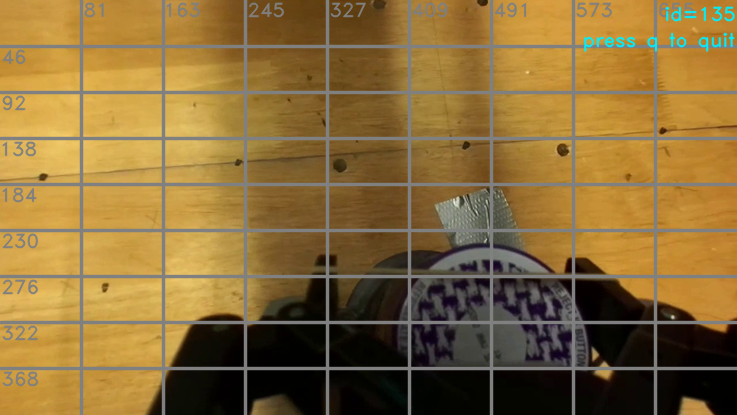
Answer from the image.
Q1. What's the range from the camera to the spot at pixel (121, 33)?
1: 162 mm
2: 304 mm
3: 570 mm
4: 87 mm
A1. 2: 304 mm

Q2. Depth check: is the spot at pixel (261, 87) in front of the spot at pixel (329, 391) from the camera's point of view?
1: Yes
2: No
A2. 2: No

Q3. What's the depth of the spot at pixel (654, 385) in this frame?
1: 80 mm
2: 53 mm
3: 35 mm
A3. 1: 80 mm

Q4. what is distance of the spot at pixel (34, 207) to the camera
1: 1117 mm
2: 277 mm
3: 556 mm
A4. 2: 277 mm

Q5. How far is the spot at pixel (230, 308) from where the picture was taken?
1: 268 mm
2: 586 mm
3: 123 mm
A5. 1: 268 mm

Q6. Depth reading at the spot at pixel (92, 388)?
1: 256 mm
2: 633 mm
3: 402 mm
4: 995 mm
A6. 1: 256 mm

